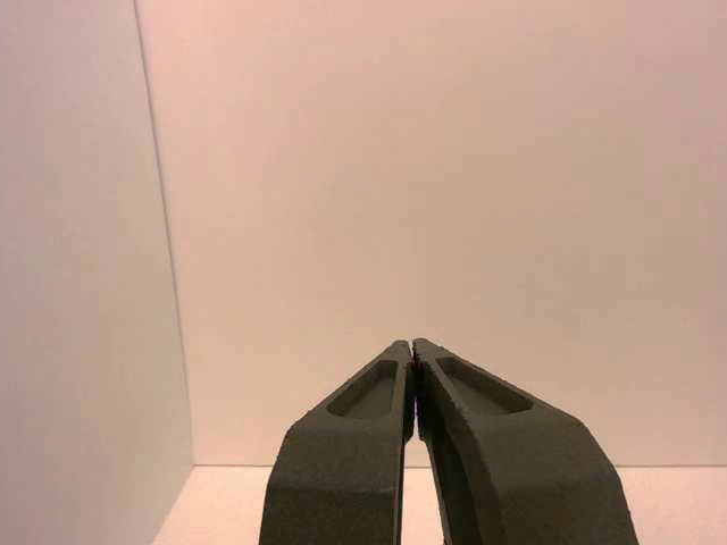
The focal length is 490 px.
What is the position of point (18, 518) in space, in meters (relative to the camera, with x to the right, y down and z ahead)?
(-0.268, 0.192, 0.386)

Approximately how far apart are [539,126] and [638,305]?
9.68 inches

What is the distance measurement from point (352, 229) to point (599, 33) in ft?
1.106

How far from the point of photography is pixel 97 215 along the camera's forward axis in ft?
1.580

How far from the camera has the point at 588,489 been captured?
0.069 meters

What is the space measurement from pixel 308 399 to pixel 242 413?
9.0cm

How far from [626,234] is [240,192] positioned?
45.1cm

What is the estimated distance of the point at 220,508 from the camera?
2.052 ft

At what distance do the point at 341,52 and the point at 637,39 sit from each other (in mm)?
314

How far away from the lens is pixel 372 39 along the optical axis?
1.727ft

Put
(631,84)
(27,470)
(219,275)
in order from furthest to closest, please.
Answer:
1. (219,275)
2. (631,84)
3. (27,470)

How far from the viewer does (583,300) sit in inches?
22.72

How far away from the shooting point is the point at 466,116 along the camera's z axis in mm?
538

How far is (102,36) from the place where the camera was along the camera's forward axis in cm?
48.9

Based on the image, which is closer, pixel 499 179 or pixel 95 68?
pixel 95 68

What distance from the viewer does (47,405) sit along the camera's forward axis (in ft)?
1.366

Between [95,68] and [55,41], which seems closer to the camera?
[55,41]

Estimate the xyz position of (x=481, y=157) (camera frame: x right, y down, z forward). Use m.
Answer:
(0.132, -0.129, 0.549)

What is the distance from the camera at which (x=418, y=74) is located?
532mm

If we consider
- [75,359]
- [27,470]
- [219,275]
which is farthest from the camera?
[219,275]

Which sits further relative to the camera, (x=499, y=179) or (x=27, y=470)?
(x=499, y=179)

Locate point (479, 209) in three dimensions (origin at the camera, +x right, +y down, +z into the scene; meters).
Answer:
(0.134, -0.072, 0.562)

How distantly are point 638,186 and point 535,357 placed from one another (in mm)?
231
